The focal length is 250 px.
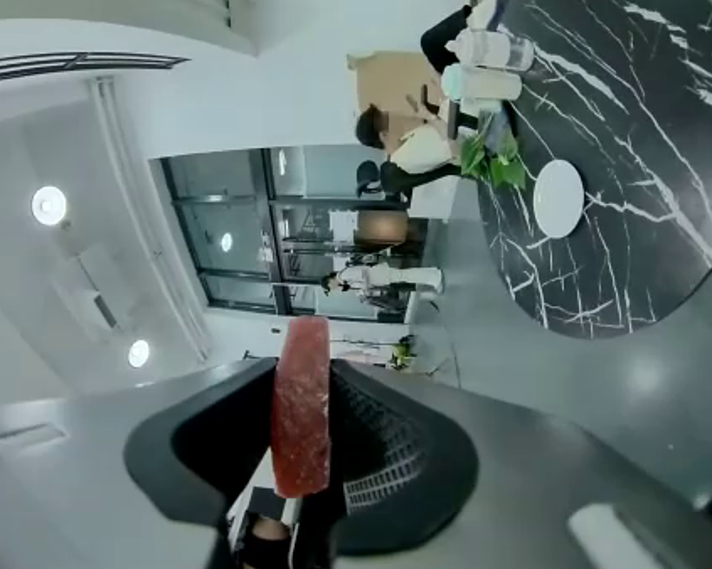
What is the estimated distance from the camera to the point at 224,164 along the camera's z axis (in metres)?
3.42

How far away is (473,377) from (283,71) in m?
3.86

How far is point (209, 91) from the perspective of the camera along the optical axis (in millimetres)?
2391

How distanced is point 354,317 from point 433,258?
2.41 meters

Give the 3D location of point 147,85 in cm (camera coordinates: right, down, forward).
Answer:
(-293.7, -279.4, 217.9)

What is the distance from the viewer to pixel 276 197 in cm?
381.6

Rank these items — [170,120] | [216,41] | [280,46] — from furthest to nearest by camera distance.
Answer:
[170,120]
[280,46]
[216,41]

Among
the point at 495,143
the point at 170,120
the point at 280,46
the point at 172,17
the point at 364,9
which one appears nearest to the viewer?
the point at 495,143

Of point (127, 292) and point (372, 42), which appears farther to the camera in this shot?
point (127, 292)

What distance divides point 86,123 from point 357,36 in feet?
13.57

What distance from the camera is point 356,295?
5170 mm

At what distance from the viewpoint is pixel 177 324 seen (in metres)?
5.03

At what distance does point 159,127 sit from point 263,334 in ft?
15.48

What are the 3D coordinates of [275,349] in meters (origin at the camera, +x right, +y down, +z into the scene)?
(-1.917, 1.623, 6.014)

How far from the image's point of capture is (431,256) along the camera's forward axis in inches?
154.97

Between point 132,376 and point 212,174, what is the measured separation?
177.72 inches

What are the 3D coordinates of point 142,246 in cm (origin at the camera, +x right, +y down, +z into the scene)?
(-378.9, -54.9, 355.7)

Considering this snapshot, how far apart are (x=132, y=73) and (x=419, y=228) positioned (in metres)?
5.18

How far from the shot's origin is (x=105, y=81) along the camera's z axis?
1837mm

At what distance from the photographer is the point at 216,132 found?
2.77 m

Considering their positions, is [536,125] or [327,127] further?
[327,127]

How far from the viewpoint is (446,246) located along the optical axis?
3.23 meters

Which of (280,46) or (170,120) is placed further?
(170,120)
